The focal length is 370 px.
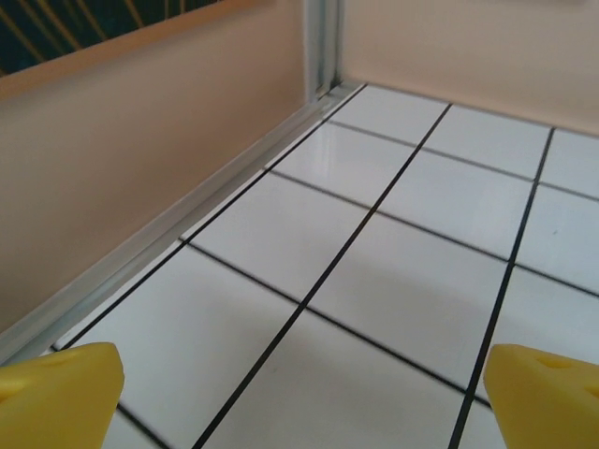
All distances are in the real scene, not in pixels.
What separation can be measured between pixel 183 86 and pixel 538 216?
0.976 feet

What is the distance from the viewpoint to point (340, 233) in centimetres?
26.5

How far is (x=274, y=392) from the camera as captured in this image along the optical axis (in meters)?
0.187

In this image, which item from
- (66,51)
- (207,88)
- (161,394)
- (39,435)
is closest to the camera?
(39,435)

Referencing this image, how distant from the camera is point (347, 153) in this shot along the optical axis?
337 millimetres

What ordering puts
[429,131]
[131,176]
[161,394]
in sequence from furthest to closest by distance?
1. [429,131]
2. [131,176]
3. [161,394]

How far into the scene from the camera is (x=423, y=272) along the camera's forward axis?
0.238 m

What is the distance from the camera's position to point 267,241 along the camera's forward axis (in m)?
0.262

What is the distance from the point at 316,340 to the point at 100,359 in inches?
5.39

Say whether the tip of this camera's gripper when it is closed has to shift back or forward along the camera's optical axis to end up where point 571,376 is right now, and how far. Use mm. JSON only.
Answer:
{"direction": "back", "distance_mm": 22}

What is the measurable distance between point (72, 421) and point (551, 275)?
26.1 centimetres

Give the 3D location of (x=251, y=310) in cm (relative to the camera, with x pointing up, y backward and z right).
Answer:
(-5.0, -22.2, -2.8)

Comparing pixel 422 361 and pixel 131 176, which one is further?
pixel 131 176

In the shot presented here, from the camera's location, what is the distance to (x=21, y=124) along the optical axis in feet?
0.727

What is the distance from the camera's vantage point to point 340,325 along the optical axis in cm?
21.3

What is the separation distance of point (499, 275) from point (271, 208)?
164 mm

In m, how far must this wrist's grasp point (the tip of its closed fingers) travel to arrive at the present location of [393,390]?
0.114

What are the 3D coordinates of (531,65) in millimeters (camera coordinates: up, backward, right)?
(162, -368, 234)

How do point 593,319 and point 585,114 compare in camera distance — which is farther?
point 585,114

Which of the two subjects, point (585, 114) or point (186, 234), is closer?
point (186, 234)

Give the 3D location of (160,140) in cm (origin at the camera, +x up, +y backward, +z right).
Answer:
(7.1, -30.3, -11.3)

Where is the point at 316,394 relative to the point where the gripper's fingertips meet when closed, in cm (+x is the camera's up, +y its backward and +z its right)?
(-5.0, -9.2, 0.8)

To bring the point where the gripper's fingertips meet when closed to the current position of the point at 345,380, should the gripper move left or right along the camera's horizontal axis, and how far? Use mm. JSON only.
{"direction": "right", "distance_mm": 23}

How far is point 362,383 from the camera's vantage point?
188mm

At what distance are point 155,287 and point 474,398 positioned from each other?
192mm

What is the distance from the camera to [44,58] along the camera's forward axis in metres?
0.222

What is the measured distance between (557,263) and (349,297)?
14.0cm
